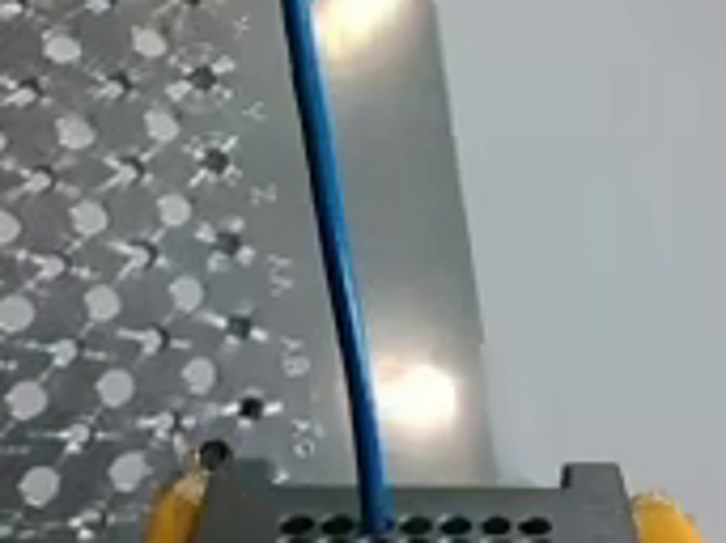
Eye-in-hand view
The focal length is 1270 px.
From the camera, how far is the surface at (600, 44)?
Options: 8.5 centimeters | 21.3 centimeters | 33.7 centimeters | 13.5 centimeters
33.7 centimeters
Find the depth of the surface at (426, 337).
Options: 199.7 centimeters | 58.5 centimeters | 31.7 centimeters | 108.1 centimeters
31.7 centimeters
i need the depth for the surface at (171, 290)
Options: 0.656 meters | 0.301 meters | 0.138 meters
0.301 meters
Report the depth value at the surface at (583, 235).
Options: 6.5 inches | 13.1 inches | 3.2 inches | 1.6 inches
13.1 inches
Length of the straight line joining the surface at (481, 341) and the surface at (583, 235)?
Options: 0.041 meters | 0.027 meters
0.041 meters
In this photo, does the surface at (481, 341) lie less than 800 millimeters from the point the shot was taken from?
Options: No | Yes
Yes
